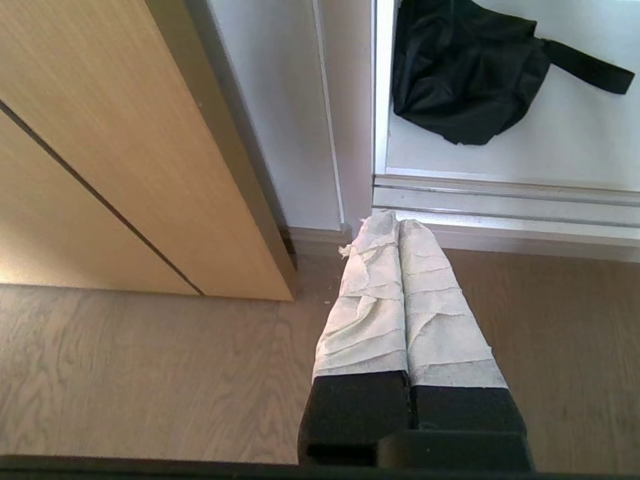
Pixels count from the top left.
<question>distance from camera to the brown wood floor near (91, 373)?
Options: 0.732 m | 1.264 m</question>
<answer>0.732 m</answer>
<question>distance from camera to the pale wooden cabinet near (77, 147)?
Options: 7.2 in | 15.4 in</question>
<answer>15.4 in</answer>
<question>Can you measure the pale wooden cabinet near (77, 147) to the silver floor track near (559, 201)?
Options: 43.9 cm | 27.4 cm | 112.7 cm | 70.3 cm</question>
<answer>70.3 cm</answer>
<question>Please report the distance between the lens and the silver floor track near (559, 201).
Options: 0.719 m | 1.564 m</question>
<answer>0.719 m</answer>
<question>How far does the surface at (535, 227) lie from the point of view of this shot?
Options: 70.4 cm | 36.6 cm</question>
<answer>70.4 cm</answer>
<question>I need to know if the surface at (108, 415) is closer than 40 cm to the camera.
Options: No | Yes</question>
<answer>No</answer>
